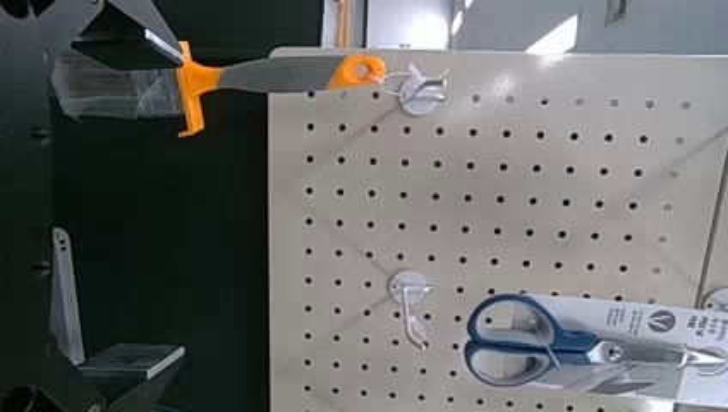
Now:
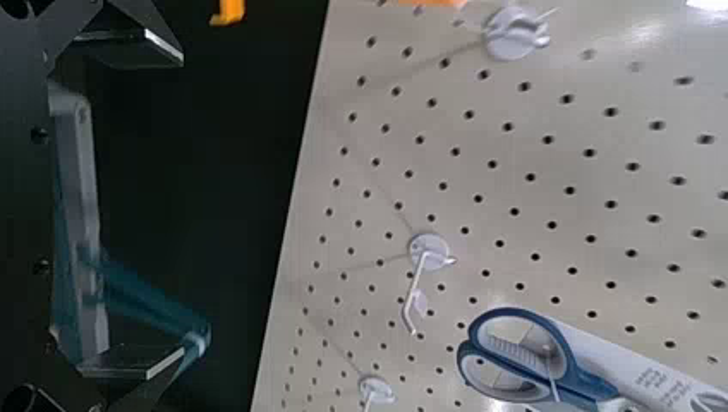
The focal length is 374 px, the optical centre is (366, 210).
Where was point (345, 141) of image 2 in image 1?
[308, 212]
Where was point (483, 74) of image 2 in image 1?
[406, 130]
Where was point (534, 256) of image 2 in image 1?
[494, 261]
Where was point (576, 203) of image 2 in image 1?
[509, 208]
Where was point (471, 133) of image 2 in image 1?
[411, 176]
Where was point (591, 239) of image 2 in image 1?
[530, 233]
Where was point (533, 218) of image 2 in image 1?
[481, 231]
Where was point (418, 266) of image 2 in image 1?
[402, 302]
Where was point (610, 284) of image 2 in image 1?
[557, 264]
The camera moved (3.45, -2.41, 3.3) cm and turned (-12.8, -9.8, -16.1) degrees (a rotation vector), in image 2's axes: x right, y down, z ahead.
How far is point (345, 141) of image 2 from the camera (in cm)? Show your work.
Same point in image 1: (308, 212)
Lens distortion: small
Corrected for the turn = (308, 212) rotated by (12.8, 9.8, 16.1) degrees = (385, 121)
Parallax in x = 385 − 345 = 40 px
Pixels from centre = 385 − 366 = 19 px
Depth = (focal length × move right − pixels from centre × move ahead) / parallax = (374 × 3.45 − 19 × 3.3) / 40 = (1290.3 − 62.7) / 40 = 1227.6 / 40 = 30.7 cm
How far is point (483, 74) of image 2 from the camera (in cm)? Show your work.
Same point in image 1: (406, 130)
Lens distortion: small
Corrected for the turn = (406, 130) rotated by (12.8, 9.8, 16.1) degrees = (514, 58)
Parallax in x = 514 − 483 = 31 px
Pixels from centre = 514 − 366 = 148 px
Depth = (focal length × move right − pixels from centre × move ahead) / parallax = (374 × 3.45 − 148 × 3.3) / 31 = (1290.3 − 488.4) / 31 = 801.9 / 31 = 25.9 cm
